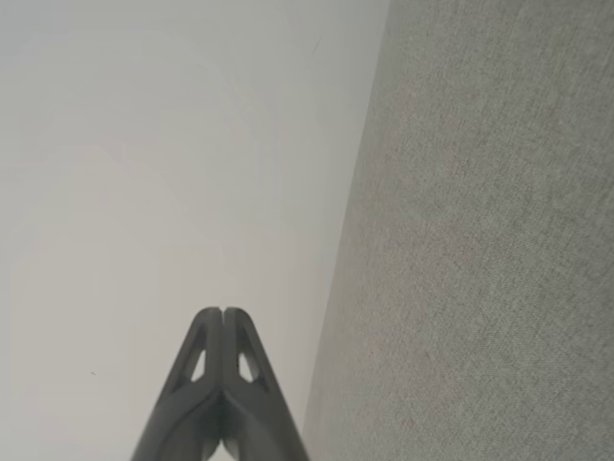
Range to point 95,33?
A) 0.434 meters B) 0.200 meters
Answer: A) 0.434 meters
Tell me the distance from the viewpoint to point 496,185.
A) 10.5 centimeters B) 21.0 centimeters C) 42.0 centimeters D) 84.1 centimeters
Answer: B) 21.0 centimeters
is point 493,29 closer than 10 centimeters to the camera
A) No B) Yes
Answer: A) No
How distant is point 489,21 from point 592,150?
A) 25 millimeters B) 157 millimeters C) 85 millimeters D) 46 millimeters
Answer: C) 85 millimeters
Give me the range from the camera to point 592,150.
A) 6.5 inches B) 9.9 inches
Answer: A) 6.5 inches
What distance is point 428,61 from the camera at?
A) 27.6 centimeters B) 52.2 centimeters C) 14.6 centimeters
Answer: A) 27.6 centimeters
